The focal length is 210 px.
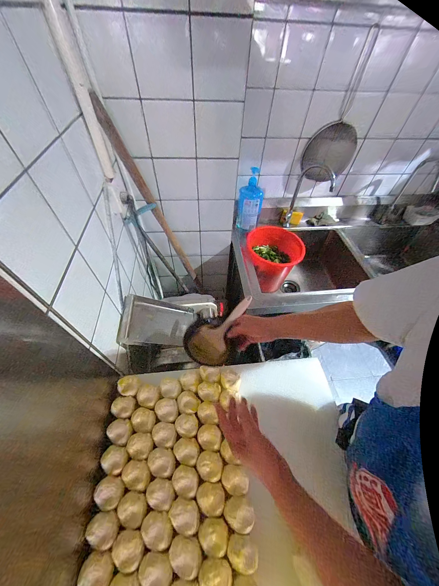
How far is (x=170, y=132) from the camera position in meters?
0.662

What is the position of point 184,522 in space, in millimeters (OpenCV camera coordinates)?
(-69, 449, 412)

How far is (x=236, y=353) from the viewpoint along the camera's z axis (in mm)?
560

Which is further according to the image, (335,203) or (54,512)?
(335,203)

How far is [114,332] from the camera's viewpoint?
0.599 metres

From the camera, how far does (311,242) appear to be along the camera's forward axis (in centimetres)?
123.3

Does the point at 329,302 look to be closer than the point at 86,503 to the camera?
No

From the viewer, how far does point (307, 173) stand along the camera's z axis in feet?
3.309

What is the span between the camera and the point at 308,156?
3.089 feet

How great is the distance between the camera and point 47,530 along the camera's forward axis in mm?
401

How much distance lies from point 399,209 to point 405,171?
193 millimetres

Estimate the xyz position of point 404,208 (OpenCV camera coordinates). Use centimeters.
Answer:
(103.4, -46.9, 117.4)

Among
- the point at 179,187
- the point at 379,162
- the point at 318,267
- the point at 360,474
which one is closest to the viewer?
the point at 360,474

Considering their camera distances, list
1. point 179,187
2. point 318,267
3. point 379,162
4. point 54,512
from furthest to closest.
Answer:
point 318,267, point 379,162, point 179,187, point 54,512

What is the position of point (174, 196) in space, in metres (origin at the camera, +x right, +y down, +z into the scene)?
(-0.178, -0.379, 0.828)

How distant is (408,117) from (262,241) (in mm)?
818

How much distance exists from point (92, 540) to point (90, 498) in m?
0.062

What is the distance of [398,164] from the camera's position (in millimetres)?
1075

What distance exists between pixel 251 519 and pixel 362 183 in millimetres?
1444

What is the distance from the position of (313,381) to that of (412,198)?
1.227 meters

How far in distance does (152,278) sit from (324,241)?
0.993 metres

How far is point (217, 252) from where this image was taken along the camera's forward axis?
1097 millimetres

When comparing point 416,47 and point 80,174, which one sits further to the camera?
point 416,47
